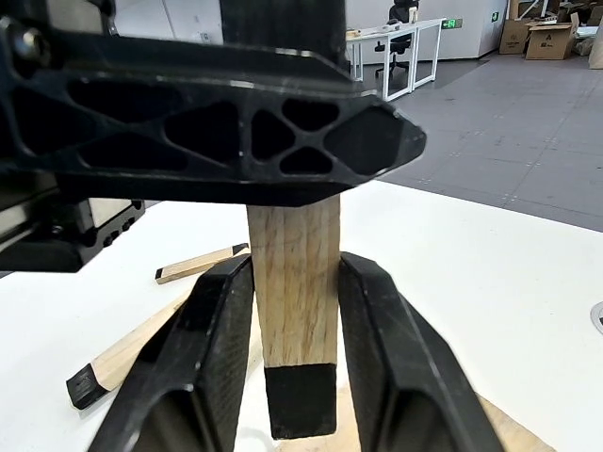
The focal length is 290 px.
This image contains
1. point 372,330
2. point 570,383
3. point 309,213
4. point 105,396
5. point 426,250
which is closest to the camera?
point 372,330

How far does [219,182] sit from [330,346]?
0.069 meters

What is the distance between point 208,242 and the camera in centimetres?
46.6

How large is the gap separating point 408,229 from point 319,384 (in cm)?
33.8

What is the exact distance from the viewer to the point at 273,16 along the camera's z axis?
0.220 feet

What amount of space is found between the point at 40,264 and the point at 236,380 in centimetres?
5.5

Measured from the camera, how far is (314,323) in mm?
98

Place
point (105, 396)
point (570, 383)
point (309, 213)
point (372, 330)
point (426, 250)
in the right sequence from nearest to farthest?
point (372, 330) → point (309, 213) → point (570, 383) → point (105, 396) → point (426, 250)

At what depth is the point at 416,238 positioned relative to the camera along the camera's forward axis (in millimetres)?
384

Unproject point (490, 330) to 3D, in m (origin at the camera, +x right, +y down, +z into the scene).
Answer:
(0.179, 0.081, 0.268)

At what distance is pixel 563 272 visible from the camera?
0.989 feet

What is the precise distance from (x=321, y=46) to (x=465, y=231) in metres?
0.378

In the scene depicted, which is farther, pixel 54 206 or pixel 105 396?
pixel 105 396

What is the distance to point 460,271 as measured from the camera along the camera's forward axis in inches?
12.92

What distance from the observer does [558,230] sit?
0.349 meters

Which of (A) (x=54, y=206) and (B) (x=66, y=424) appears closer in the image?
(A) (x=54, y=206)

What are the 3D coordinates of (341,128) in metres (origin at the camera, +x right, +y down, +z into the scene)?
(0.009, -0.024, 0.060)

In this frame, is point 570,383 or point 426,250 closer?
point 570,383

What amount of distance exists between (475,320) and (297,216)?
27.1cm

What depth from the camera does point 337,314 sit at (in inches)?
3.83

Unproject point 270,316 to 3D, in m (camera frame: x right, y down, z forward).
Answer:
(-0.009, 0.025, 0.097)

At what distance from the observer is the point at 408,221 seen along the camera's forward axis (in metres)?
0.415

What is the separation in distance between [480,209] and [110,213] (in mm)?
452
